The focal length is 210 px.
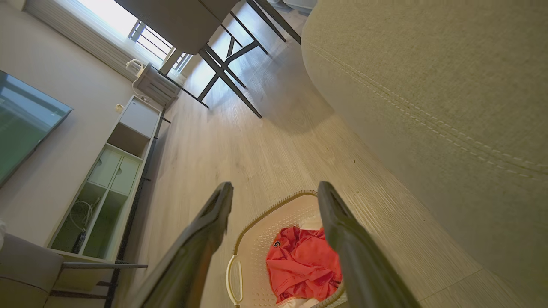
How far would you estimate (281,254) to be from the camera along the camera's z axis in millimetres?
523

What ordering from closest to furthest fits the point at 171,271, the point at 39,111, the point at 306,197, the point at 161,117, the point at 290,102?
1. the point at 171,271
2. the point at 306,197
3. the point at 290,102
4. the point at 39,111
5. the point at 161,117

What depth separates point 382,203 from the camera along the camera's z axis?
19.86 inches

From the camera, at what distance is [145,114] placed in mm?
2441

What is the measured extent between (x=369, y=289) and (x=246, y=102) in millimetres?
1091

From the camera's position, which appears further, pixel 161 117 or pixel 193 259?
pixel 161 117

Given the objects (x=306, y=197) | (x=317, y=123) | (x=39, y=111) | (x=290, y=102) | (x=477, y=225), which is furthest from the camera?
(x=39, y=111)

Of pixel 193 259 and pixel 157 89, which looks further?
pixel 157 89

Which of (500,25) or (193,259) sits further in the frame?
(500,25)

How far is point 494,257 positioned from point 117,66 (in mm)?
3968

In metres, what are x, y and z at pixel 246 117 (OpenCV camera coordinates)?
(-0.158, -0.205, 1.266)

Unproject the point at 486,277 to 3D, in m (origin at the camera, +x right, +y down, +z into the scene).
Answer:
(0.350, 0.206, 0.328)

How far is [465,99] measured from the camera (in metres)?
0.176

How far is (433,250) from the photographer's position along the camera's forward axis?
0.396 meters

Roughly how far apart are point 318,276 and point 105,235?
179.0 centimetres

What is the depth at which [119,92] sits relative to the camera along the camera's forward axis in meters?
2.870

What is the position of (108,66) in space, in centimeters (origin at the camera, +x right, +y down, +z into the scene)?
(-239.2, -124.1, 300.6)

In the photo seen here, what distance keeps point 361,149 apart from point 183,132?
1.867 metres

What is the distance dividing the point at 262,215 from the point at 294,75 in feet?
2.644

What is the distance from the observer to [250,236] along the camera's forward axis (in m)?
0.567

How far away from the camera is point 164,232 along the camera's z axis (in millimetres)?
1298

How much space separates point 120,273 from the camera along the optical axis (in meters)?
1.512

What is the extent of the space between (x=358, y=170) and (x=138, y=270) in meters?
1.474
